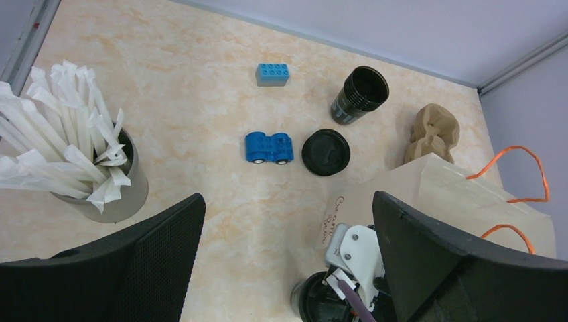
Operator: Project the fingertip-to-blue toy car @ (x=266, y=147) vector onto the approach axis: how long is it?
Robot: 0.293 m
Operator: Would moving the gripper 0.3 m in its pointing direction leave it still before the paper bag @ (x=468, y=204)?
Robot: No
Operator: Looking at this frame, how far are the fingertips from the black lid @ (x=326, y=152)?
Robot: 0.448 m
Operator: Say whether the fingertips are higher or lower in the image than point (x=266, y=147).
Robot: Lower
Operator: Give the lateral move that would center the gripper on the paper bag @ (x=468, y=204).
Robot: Right 0.270 m
